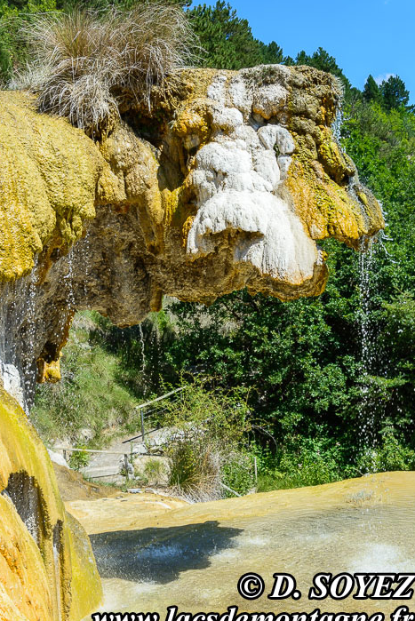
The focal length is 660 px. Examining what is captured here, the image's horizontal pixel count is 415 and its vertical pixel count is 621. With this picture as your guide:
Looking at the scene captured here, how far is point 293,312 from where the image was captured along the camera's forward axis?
46.3ft

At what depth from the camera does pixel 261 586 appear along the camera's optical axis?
14.7 feet

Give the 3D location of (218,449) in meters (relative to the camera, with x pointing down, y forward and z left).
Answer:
(2.27, 10.84, -0.17)

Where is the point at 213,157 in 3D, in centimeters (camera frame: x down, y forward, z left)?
(-101, 439, -4)

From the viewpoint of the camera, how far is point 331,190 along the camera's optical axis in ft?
14.3

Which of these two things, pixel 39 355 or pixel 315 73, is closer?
pixel 315 73

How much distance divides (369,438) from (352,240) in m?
9.38

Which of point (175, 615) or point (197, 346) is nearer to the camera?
point (175, 615)

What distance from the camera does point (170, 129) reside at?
15.1 ft

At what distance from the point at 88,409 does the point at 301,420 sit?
500 cm

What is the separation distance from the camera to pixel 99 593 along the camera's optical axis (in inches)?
161

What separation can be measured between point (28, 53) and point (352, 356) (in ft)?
34.7

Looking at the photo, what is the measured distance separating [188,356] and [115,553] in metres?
9.55

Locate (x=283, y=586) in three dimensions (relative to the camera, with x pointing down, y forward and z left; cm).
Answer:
(188, 448, -52)

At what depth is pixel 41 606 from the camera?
2.65 metres

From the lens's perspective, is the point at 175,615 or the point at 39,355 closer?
the point at 175,615

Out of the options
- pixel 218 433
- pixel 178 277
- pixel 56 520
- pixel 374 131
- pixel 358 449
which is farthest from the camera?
pixel 374 131

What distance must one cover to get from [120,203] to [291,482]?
874 cm

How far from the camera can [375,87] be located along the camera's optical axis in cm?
4260

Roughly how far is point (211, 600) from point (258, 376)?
1040cm

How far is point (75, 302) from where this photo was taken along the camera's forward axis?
532cm

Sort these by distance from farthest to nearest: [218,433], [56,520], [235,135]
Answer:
1. [218,433]
2. [235,135]
3. [56,520]

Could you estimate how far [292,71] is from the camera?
441 centimetres
